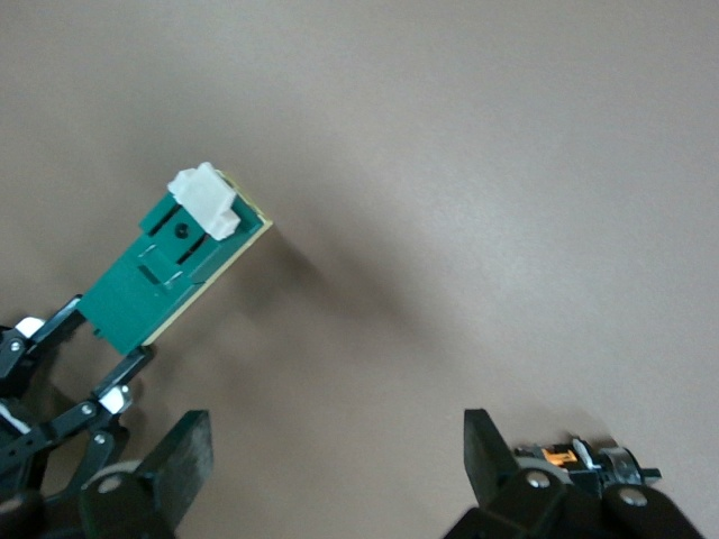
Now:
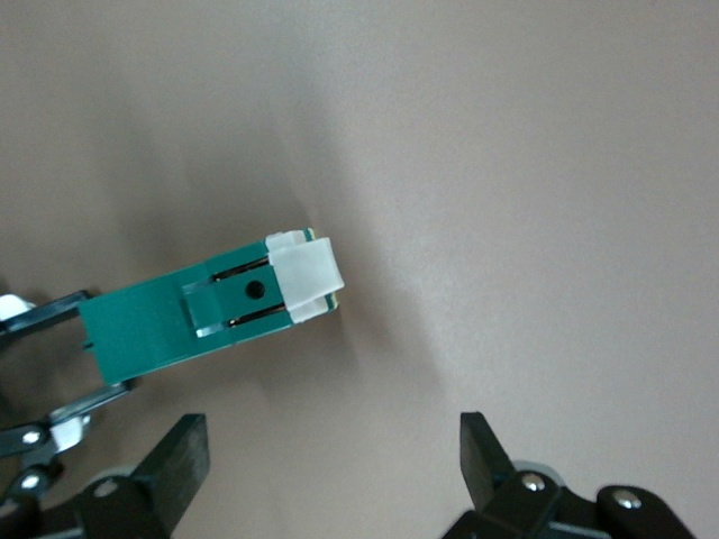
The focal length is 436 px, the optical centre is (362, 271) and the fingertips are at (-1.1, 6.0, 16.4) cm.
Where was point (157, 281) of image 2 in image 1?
[120, 261]
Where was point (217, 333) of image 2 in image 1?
[176, 278]
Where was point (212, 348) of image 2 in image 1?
[182, 293]
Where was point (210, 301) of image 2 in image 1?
[159, 255]
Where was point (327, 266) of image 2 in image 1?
[215, 183]
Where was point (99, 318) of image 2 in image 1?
[94, 308]
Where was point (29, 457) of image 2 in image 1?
[93, 424]
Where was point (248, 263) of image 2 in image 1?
[169, 212]
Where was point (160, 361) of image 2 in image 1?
[150, 320]
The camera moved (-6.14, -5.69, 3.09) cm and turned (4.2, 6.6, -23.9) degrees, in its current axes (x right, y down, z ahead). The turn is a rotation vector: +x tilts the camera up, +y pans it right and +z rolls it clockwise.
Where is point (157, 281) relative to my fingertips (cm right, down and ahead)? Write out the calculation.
In image 1: (120, 261)
Lens distortion: small
With the camera's turn undone = (120, 261) rotated by (-4.2, -6.6, 23.9) degrees = (74, 178)
Disparity in y = 178 - 281 = -103 px
Pixels from centre = 178 - 271 = -93 px
Depth = (focal length * move down - pixels from centre * move ahead) / disparity = (436 * (-5.69) - (-93) * 3.09) / (-103) = (-2480.84 - (-287.37)) / (-103) = -2193.47 / (-103) = 21.3 cm
Right of the camera = (x - centre x) * depth / focal length = (157 - 362) * 21.3 / 436 = -10.0 cm
Down from the camera = (y - centre y) * depth / focal length = (281 - 271) * 21.3 / 436 = 0.5 cm
From the fingertips = (right, down, depth) - fingertips = (-10.0, 0.5, 21.3) - (-1.1, 6.0, 16.4) = (-8.9, -5.5, 4.9) cm
Between the fingers? no
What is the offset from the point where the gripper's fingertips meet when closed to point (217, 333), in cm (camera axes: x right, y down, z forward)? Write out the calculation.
In image 1: (176, 278)
Lens distortion: small
With the camera's turn undone = (176, 278) rotated by (-4.2, -6.6, 23.9) degrees = (123, 219)
Disparity in y = 219 - 333 = -114 px
Pixels from centre = 219 - 271 = -52 px
Depth = (focal length * move down - pixels from centre * move ahead) / disparity = (436 * (-5.69) - (-52) * 3.09) / (-114) = (-2480.84 - (-160.68)) / (-114) = -2320.16 / (-114) = 20.4 cm
Right of the camera = (x - centre x) * depth / focal length = (217 - 362) * 20.4 / 436 = -6.8 cm
Down from the camera = (y - centre y) * depth / focal length = (333 - 271) * 20.4 / 436 = 2.9 cm
From the fingertips = (right, down, depth) - fingertips = (-6.8, 2.9, 20.4) - (-1.1, 6.0, 16.4) = (-5.7, -3.1, 4.0) cm
Between the fingers? no
